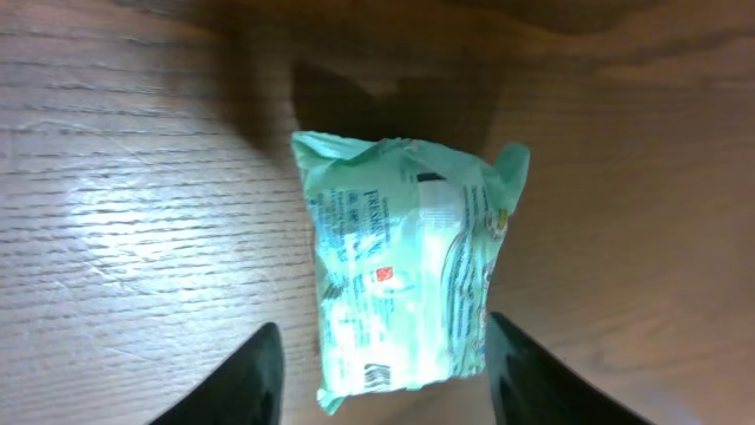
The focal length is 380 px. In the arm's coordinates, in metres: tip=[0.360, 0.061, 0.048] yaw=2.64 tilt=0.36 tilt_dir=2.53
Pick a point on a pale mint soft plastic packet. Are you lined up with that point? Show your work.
Pale mint soft plastic packet: pixel (413, 202)
Where the gripper would land: (356, 316)
Error right in the image ≈ 0.014 m
Error up in the image ≈ 0.035 m
Image right, in the arm's axes = (cos(yaw), sin(yaw)) = (cos(2.64), sin(2.64)) = (-0.877, 0.481)
Image up, in the arm's axes = (-sin(yaw), cos(yaw)) = (-0.481, -0.877)
Move = error right × image right + error up × image up = 0.014 × (-0.877, 0.481) + 0.035 × (-0.481, -0.877) = (-0.029, -0.024) m
New position = tip + move = (0.360, 0.061) + (-0.029, -0.024) = (0.331, 0.037) m
Distance to move = √((-0.029)² + (-0.024)²) = 0.038 m
Lined up (within 0.02 m)? 0.038 ≥ 0.02, so no
